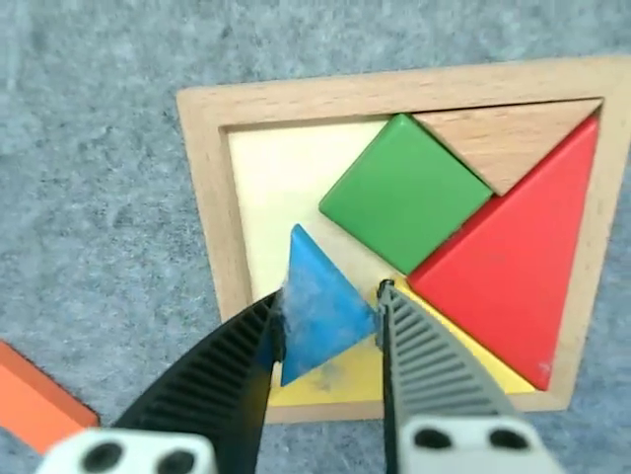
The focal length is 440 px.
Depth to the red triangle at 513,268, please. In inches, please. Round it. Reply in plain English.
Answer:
Relative to the camera, the red triangle at 513,268 sits at a depth of 5in.
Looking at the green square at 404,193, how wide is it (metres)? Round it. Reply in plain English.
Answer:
In reality, the green square at 404,193 is 0.04m wide.
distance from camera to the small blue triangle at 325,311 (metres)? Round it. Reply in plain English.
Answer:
The camera sees the small blue triangle at 325,311 at a depth of 0.12m.
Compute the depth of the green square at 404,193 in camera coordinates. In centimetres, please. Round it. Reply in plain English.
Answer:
The distance between the lens and the green square at 404,193 is 12cm.
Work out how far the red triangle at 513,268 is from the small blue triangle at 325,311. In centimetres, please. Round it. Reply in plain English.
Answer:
The distance separating the red triangle at 513,268 and the small blue triangle at 325,311 is roughly 6cm.
